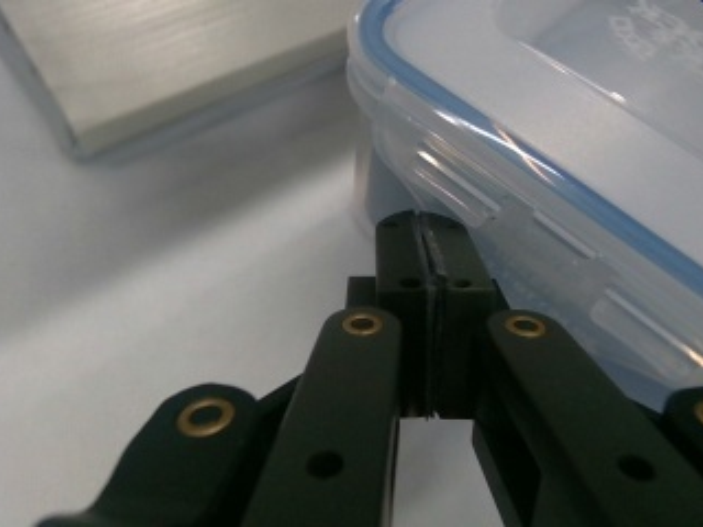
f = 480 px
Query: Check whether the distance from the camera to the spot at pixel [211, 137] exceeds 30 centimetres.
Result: No
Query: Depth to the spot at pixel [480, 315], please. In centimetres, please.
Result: 8.2
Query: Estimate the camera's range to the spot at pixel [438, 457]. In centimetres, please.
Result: 12.3
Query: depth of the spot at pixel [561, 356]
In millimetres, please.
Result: 68
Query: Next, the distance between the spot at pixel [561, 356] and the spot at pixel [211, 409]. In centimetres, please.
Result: 5.0
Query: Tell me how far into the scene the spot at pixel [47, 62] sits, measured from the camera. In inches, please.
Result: 6.1
